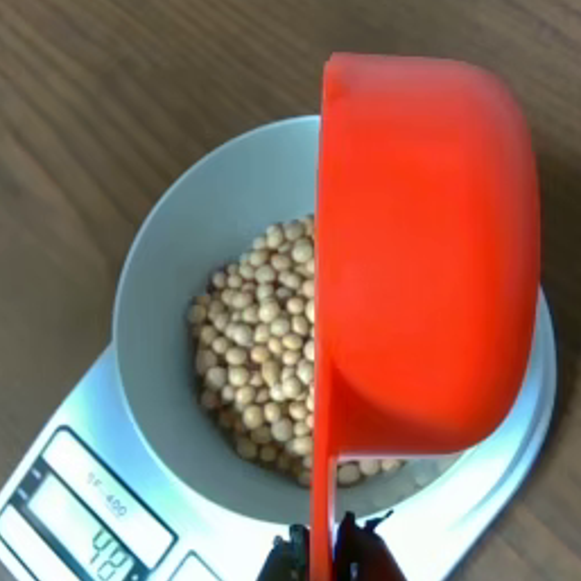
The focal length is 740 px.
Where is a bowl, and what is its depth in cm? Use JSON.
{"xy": [247, 191], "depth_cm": 23.6}
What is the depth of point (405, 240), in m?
0.089
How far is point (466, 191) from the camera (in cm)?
9.1
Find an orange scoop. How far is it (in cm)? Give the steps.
Pixel: (428, 215)
Edge pixels: (314, 326), (531, 331)
Size in pixels = √((531 - 314)² + (331 - 326)²) = 217 px
Actual size ≈ 2.8 cm
Distance = focal length · actual size / size in pixels = 740 · 2.8 / 217 = 9.5 cm
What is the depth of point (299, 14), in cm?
32.5
